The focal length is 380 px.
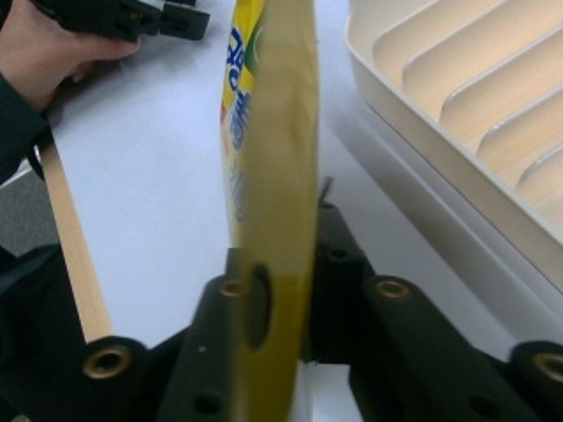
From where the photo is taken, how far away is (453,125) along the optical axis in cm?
23.4

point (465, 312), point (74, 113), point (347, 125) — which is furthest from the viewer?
point (74, 113)

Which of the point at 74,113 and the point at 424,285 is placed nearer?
the point at 424,285

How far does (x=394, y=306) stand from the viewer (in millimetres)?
69

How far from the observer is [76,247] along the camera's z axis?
0.28 m

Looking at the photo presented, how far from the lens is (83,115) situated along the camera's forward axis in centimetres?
33.2

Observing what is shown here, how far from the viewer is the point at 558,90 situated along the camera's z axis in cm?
22.1

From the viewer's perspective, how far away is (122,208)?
277 mm

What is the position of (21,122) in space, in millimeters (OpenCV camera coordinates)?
(-223, -77, 311)

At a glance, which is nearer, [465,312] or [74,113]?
[465,312]

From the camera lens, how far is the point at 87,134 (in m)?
0.32

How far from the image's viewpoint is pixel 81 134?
322mm

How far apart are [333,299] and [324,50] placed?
0.26 metres

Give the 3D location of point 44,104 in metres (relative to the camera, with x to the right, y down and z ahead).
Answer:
(-0.214, -0.096, 0.328)

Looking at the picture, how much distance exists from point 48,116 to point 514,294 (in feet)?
1.27

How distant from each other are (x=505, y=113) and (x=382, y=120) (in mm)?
70

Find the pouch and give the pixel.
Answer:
(277, 132)

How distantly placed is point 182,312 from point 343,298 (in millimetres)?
176
